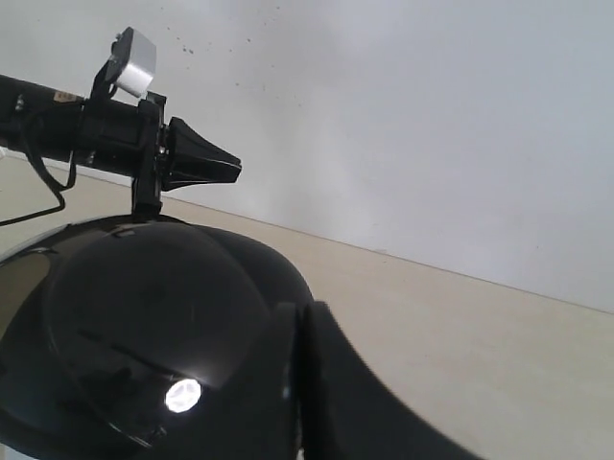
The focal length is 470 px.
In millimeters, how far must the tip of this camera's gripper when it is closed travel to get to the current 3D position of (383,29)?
468

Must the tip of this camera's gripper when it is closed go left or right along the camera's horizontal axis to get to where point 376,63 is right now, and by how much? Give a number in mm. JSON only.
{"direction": "right", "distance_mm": 83}

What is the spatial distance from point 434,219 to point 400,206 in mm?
51

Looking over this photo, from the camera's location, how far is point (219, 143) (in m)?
0.752

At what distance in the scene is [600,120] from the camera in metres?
0.496

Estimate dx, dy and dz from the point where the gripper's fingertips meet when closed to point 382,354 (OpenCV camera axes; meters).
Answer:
(0.108, 0.171, 0.544)

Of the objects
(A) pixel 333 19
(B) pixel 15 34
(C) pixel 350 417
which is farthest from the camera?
(B) pixel 15 34

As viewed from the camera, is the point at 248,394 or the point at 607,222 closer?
the point at 248,394

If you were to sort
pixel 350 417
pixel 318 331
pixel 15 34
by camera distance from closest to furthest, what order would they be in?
pixel 350 417
pixel 318 331
pixel 15 34

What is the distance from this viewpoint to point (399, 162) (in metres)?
0.638

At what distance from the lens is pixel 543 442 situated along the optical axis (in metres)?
0.572

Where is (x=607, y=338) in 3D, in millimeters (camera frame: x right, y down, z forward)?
(415, 178, 656)

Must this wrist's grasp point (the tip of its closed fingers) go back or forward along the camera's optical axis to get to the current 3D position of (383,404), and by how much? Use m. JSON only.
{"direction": "back", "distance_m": 0.046}

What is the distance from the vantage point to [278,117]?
0.667 meters

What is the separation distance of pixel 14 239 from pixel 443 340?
760 mm

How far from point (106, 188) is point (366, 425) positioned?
3.199ft

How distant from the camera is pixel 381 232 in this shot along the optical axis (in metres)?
0.751

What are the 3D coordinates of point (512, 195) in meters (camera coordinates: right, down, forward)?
(0.263, -0.017, 0.604)

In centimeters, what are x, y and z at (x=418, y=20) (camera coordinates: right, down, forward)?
(11.8, -19.7, 49.7)

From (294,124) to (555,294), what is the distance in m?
0.455

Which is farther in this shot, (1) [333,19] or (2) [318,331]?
(1) [333,19]

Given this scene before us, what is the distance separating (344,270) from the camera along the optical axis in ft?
2.522

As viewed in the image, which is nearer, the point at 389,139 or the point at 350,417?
the point at 350,417

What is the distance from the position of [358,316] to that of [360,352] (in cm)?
5.7

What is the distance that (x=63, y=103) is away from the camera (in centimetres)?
36.0

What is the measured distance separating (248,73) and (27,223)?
1.820 ft

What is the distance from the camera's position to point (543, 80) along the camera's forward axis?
0.491m
